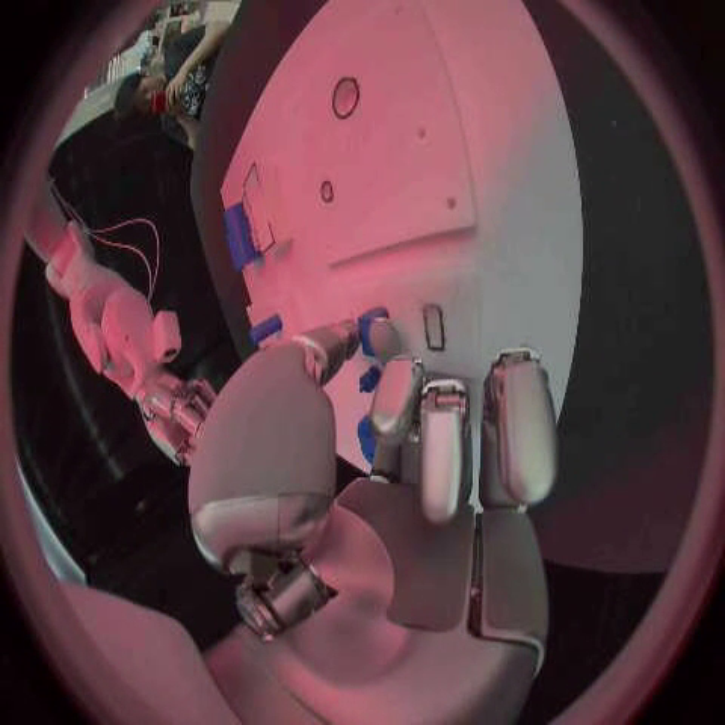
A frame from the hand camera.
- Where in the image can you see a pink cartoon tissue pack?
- no pink cartoon tissue pack in this image
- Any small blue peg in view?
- yes
